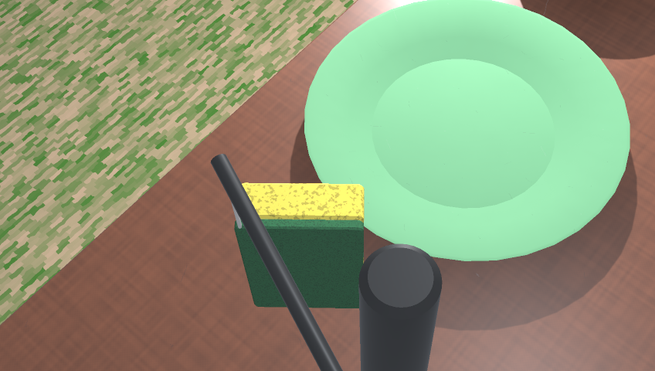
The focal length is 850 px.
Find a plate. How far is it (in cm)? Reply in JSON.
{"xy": [469, 127], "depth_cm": 69.7}
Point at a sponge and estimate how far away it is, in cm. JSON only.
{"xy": [308, 242], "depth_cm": 47.0}
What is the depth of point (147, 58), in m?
1.81
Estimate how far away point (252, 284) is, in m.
0.52
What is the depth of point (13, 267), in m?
1.56
